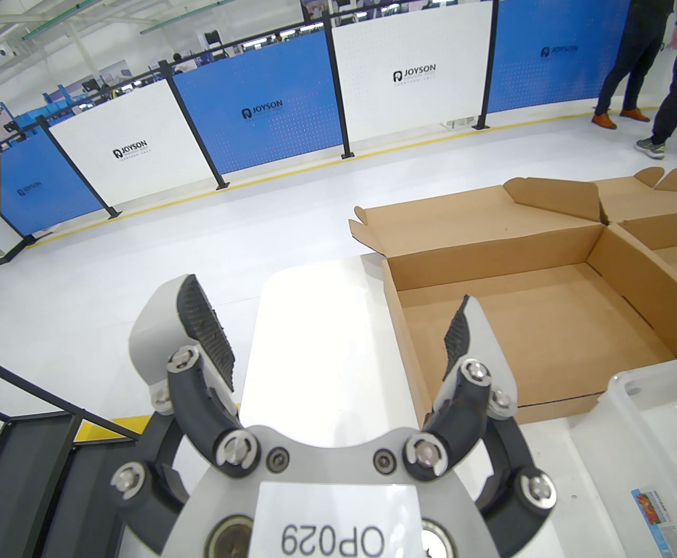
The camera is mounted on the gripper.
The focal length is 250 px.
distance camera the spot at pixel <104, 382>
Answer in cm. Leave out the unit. 123
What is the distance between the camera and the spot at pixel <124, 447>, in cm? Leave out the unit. 89
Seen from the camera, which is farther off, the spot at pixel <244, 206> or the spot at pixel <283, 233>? spot at pixel <244, 206>
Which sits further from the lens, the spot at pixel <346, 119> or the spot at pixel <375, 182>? spot at pixel <346, 119>
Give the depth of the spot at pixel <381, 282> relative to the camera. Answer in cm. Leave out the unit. 42
